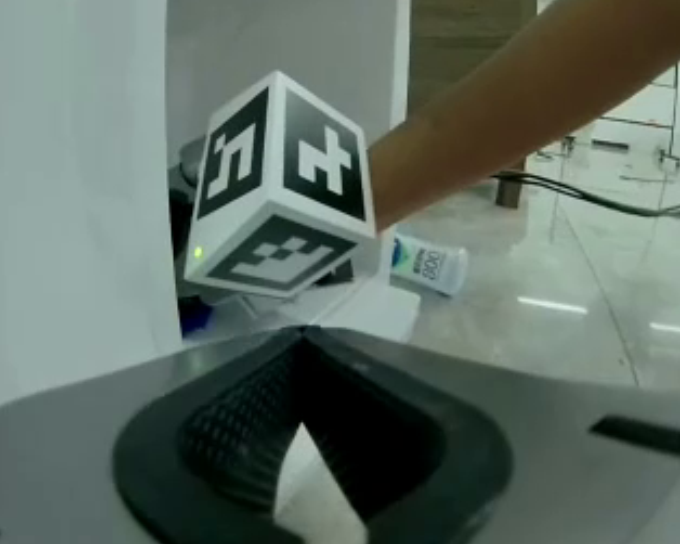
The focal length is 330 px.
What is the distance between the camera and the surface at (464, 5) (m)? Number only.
0.714
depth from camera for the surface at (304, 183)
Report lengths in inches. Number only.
4.6
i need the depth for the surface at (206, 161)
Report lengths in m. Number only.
0.143
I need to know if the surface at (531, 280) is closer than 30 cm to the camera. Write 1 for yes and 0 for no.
0
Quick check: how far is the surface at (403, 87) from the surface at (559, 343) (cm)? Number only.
35.3
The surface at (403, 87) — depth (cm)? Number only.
28.3
